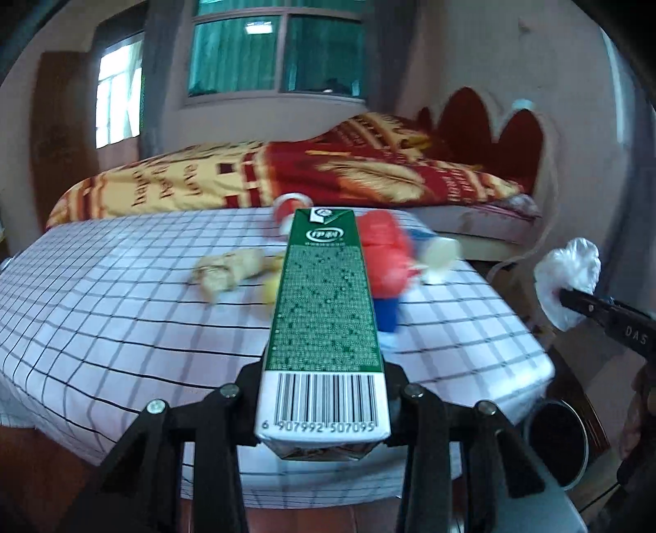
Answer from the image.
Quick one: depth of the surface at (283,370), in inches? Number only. 3.0
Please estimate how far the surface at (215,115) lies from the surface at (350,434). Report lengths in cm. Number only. 220.3
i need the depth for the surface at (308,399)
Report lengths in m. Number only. 0.069
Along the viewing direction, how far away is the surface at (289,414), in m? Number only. 0.066
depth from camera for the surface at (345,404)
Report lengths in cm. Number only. 6.8
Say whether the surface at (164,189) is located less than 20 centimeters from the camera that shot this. no
